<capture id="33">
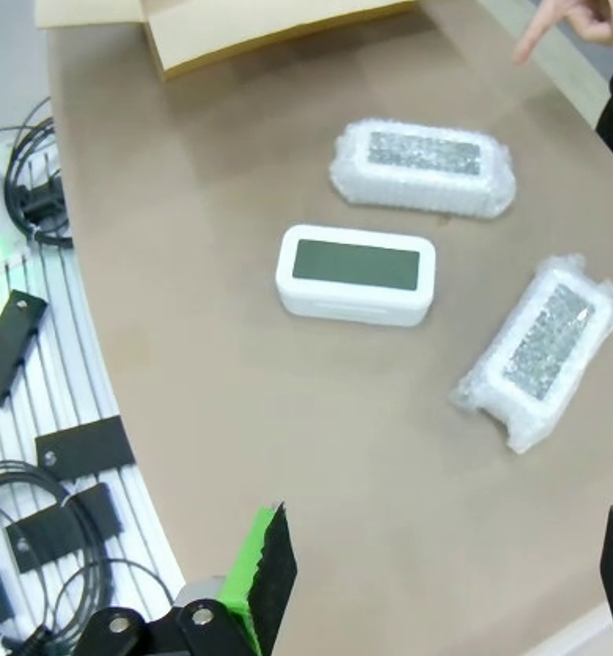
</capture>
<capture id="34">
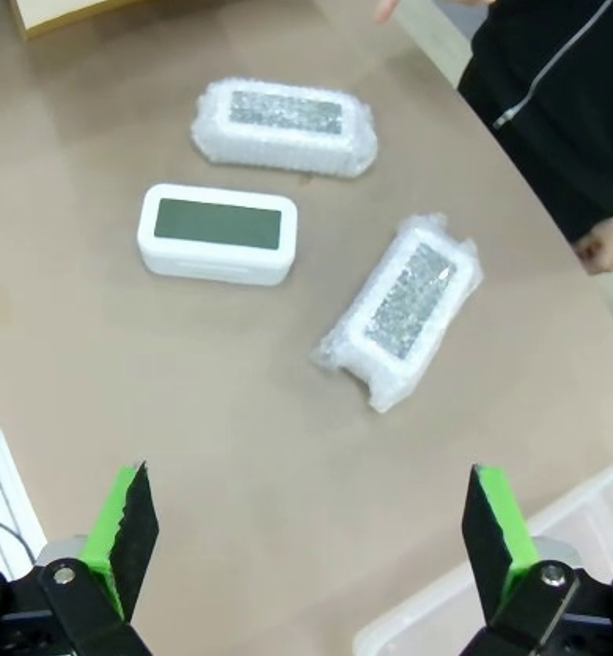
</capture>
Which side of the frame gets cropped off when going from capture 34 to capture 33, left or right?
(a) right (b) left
a
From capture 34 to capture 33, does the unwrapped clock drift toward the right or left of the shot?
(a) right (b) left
a
